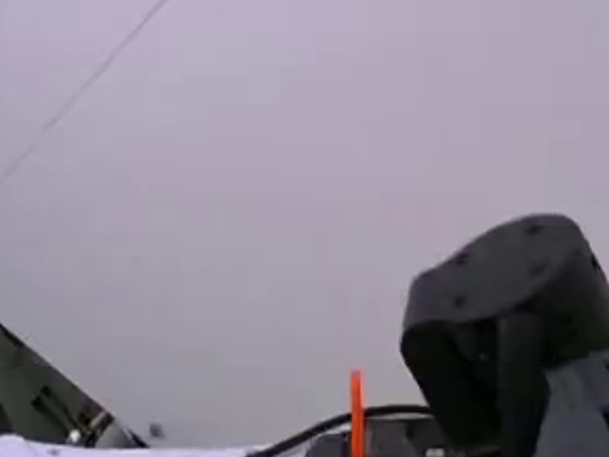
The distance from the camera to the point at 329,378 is 0.931 meters.
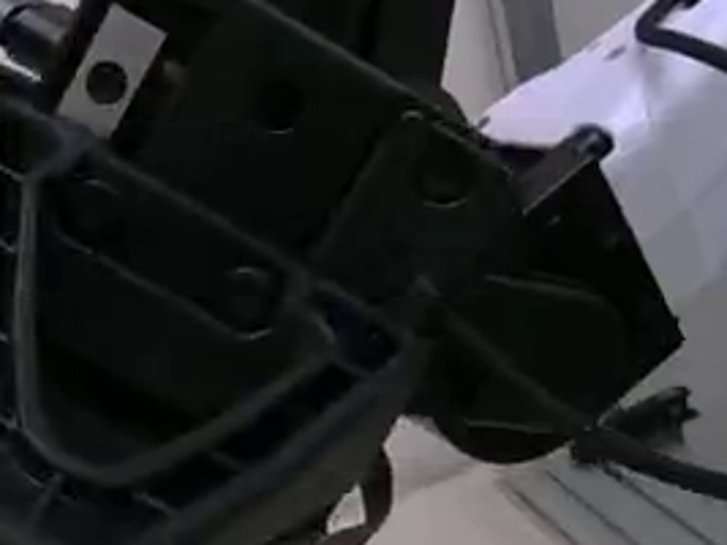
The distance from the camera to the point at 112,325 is 0.128 meters.
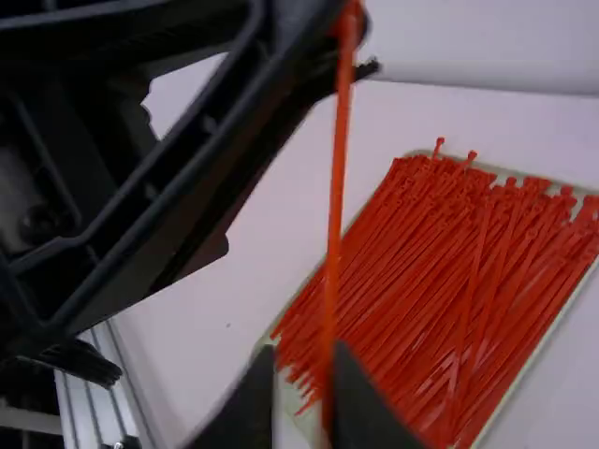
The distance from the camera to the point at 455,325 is 0.364 meters.
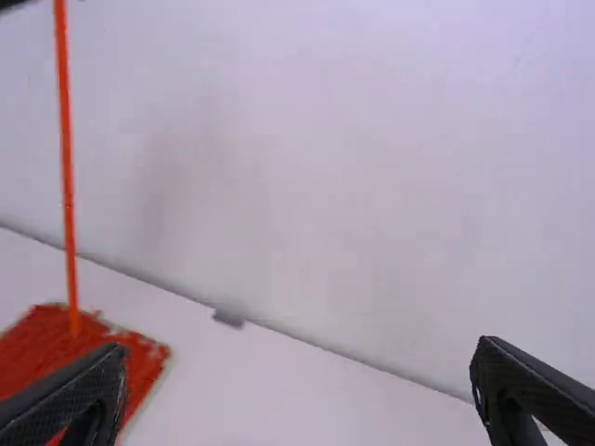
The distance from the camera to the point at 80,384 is 0.076 meters.
